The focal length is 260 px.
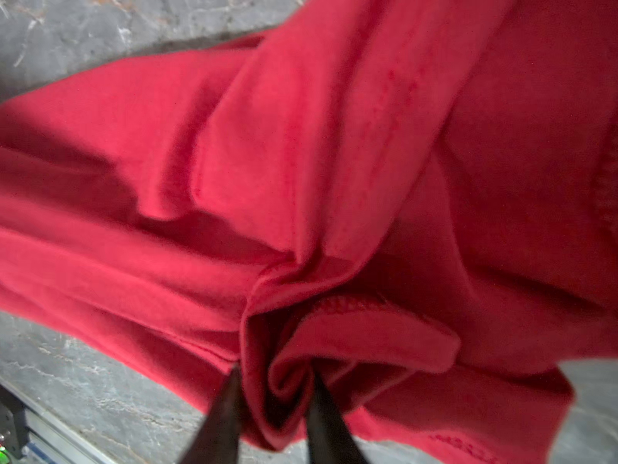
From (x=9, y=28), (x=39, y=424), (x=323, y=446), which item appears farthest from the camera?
(x=39, y=424)

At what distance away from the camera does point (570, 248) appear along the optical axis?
77mm

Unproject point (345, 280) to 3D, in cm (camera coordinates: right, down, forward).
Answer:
(1.1, 1.5, 8.7)

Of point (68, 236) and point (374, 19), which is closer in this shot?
point (374, 19)

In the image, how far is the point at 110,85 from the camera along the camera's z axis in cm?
10.3

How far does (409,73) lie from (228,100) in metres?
0.05

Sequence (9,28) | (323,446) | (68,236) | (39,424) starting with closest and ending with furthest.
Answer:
(323,446) < (68,236) < (9,28) < (39,424)

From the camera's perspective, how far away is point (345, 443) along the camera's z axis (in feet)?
0.20

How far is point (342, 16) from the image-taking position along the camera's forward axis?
0.215ft

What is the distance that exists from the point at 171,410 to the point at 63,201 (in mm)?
138

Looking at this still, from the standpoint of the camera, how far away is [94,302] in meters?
0.11

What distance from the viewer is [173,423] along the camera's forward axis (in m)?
0.16

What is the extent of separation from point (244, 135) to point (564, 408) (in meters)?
0.12

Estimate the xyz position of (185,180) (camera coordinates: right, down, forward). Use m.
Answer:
(-0.048, -0.018, 0.094)

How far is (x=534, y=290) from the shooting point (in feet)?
0.27

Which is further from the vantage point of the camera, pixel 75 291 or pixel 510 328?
pixel 75 291

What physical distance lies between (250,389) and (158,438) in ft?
0.52

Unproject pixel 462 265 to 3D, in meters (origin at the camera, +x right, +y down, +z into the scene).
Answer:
(0.044, 0.009, 0.083)

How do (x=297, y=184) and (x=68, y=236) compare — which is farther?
(x=68, y=236)

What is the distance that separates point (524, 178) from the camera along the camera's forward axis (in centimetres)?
7.8

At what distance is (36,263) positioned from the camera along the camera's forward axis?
0.367ft

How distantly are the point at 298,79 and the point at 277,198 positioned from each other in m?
0.03

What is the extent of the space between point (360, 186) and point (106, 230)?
4.10 inches
